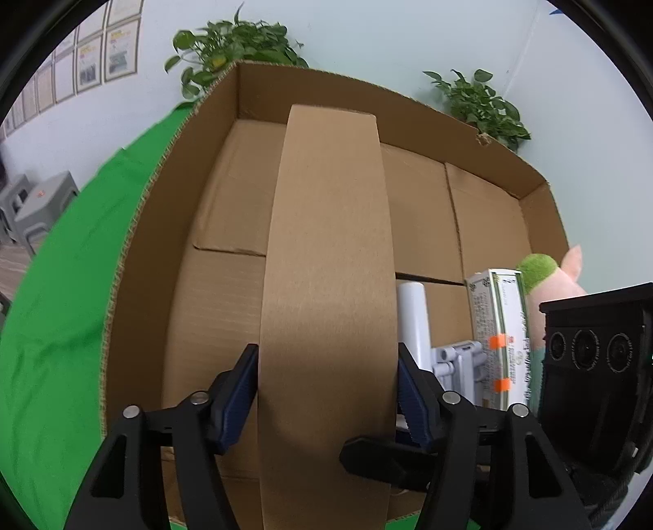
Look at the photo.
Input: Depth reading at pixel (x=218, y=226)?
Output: Approx. 224 millimetres.
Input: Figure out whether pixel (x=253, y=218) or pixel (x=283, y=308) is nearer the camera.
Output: Pixel (x=283, y=308).
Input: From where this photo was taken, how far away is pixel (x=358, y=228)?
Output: Approx. 133 millimetres.
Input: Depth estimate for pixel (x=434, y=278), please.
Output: Approx. 265 millimetres.
